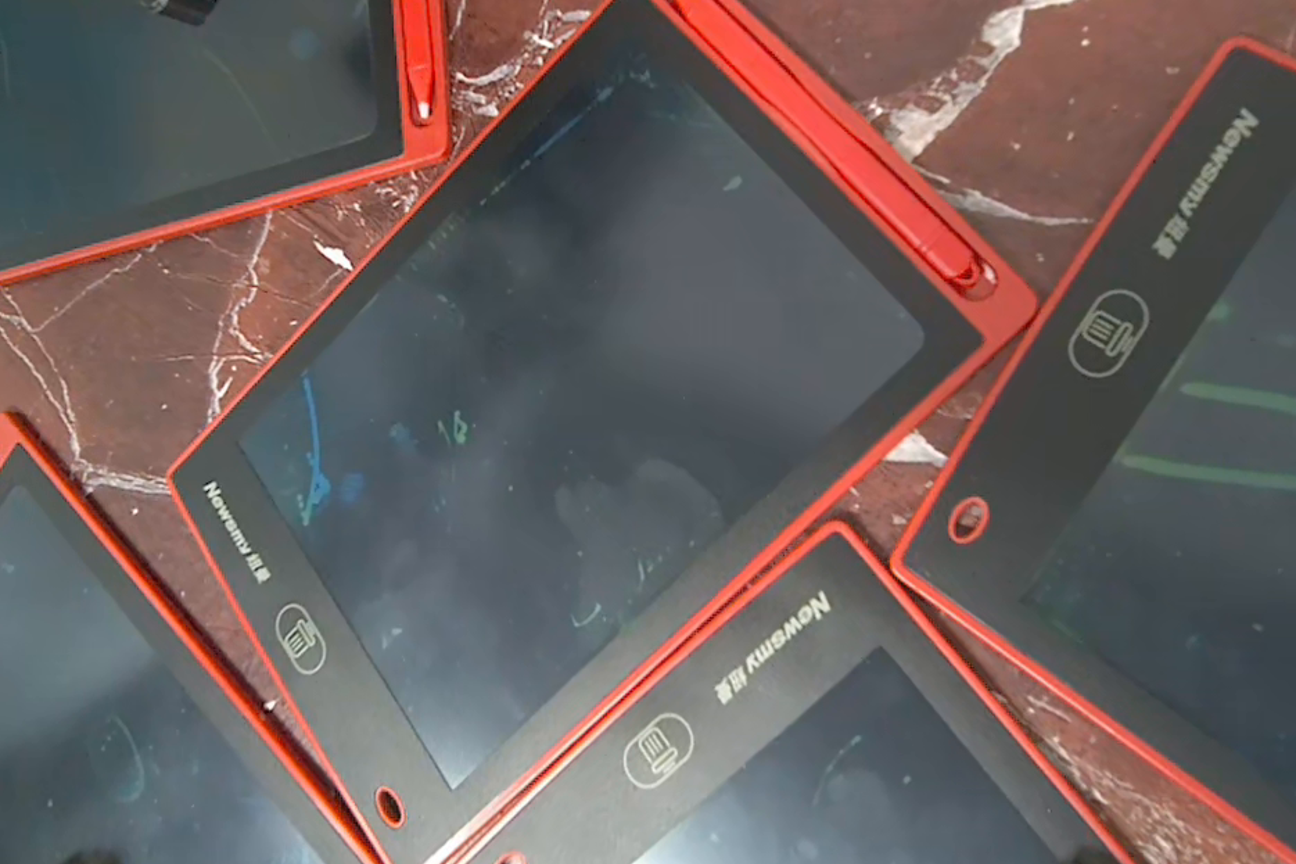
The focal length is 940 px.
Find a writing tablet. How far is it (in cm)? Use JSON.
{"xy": [679, 296], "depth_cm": 25.8}
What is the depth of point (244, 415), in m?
0.298
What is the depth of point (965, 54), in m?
0.244
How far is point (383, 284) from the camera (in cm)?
28.9
